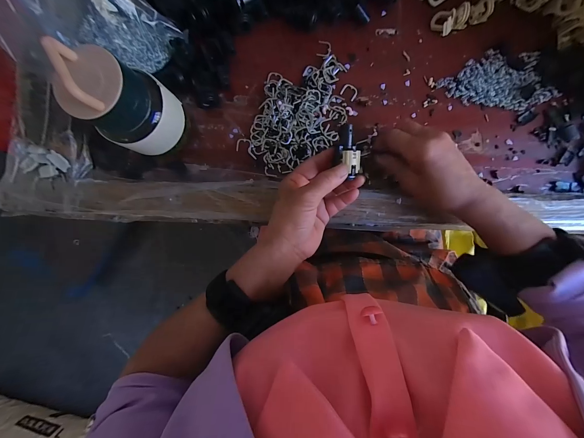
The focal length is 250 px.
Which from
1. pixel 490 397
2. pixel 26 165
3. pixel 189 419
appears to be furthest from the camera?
pixel 26 165

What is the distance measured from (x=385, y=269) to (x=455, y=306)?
79mm

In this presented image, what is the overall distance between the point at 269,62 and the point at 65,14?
0.211 metres

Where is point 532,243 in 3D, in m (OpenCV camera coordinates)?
(0.213, 0.021, 0.219)

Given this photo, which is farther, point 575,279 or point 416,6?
point 416,6

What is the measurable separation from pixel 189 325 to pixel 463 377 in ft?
0.742

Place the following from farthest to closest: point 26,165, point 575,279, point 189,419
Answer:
point 26,165 > point 575,279 > point 189,419

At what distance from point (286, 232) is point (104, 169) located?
0.257 meters

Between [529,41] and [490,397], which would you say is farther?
[529,41]

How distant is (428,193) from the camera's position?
24.9 centimetres

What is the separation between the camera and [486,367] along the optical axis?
12.0 cm

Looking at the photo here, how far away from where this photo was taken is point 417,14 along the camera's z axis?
30.9cm

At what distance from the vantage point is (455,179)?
23.1 centimetres

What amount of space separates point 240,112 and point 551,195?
0.392 metres

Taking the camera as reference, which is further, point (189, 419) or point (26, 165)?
point (26, 165)

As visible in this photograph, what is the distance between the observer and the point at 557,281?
20.9 centimetres

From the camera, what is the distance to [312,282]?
0.888ft

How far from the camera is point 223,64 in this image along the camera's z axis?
0.299m

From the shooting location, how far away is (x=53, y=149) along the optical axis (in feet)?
0.955

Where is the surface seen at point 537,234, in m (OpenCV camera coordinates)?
(0.217, 0.014, 0.218)

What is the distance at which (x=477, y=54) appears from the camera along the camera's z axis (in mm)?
307

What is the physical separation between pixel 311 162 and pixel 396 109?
0.144 metres

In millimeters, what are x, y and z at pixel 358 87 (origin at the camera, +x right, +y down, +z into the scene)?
(84, -165, 310)
